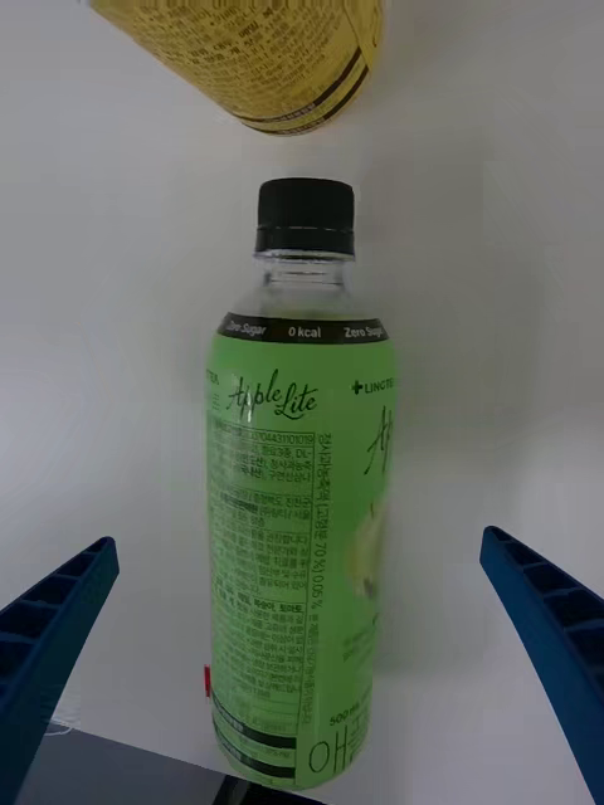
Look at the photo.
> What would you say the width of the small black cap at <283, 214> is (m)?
0.020 m.
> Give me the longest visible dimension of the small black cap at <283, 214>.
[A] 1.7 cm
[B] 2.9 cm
[B] 2.9 cm
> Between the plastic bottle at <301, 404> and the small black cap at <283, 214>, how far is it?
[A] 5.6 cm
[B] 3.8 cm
[A] 5.6 cm
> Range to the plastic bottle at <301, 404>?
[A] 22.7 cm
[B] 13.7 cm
[B] 13.7 cm
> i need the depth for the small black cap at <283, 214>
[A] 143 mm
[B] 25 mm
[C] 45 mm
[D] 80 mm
[A] 143 mm
